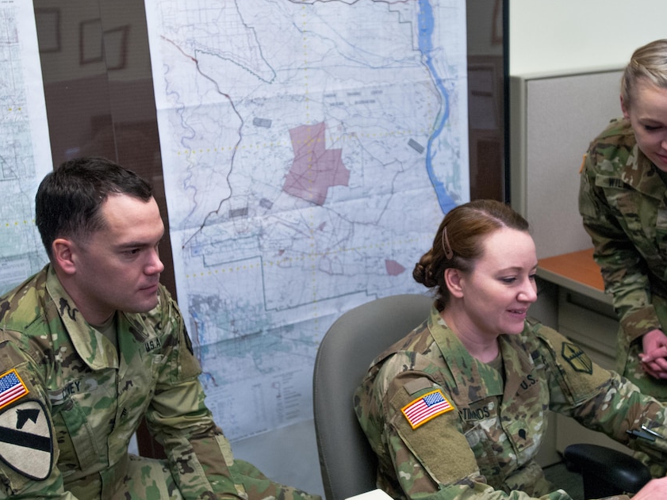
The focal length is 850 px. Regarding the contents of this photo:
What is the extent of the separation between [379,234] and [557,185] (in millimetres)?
668

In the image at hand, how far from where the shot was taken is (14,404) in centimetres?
135

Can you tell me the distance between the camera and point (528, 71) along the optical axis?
8.73ft

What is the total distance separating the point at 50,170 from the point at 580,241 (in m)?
1.72

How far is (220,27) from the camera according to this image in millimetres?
2085

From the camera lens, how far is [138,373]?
162 centimetres

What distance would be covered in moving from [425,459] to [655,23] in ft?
6.99

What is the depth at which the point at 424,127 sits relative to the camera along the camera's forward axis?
7.99 feet

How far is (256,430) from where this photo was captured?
2.37m

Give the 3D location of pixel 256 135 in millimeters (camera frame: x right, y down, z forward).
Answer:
(-197, -295, 2183)

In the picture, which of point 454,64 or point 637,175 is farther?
point 454,64

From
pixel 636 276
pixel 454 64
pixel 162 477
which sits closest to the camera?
pixel 162 477

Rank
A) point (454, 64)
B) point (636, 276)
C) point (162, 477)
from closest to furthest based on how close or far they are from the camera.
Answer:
point (162, 477), point (636, 276), point (454, 64)

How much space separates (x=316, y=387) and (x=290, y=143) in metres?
0.83

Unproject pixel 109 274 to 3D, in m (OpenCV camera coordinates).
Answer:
(-0.39, 0.04, 1.47)

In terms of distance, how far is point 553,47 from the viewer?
270 centimetres

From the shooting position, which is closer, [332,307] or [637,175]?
[637,175]

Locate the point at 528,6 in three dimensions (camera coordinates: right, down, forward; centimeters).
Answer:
(60, -75, 261)

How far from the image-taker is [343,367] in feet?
5.31

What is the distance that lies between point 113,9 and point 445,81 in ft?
3.16

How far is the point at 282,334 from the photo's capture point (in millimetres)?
2349

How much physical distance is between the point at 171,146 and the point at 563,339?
3.39ft
